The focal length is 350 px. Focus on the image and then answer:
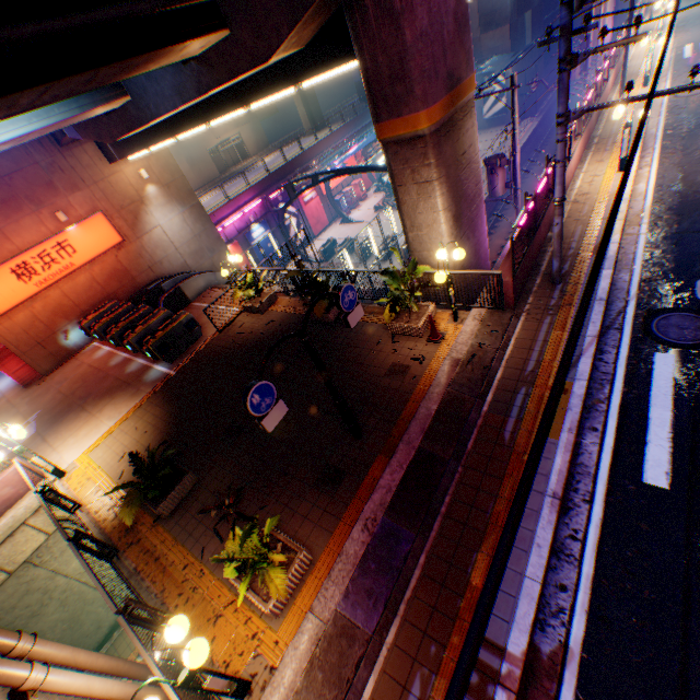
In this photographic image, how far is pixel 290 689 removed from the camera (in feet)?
16.6

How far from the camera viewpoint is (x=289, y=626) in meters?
5.70

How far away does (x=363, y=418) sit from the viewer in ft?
27.4

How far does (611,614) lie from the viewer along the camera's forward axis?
4.86m

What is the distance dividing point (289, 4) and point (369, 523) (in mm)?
10283

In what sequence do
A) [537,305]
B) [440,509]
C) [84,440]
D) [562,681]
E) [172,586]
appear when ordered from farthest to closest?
[84,440] > [537,305] > [172,586] > [440,509] > [562,681]

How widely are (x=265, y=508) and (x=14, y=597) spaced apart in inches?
378

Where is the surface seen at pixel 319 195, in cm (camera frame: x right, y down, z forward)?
(-301, -1548, 3500)

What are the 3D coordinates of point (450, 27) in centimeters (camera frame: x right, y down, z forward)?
(221, -712, 773)

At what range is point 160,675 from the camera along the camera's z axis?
4773mm

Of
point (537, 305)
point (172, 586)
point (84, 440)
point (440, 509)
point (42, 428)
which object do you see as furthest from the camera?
point (42, 428)

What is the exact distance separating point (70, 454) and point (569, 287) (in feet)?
52.3

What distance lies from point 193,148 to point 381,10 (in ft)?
155

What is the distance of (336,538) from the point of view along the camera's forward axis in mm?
6473

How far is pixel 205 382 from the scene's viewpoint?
1177 cm

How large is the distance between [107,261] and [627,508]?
22.1 metres

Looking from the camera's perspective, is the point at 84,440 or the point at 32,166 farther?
the point at 32,166

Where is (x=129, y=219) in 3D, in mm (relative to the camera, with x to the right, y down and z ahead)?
(-11630, -6897, 18469)

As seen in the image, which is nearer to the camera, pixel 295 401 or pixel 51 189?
pixel 295 401

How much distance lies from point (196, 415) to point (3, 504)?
5875mm

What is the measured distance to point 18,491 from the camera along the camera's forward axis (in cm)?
1028

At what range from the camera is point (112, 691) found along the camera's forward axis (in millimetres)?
4441

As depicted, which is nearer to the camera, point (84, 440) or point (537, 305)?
point (537, 305)
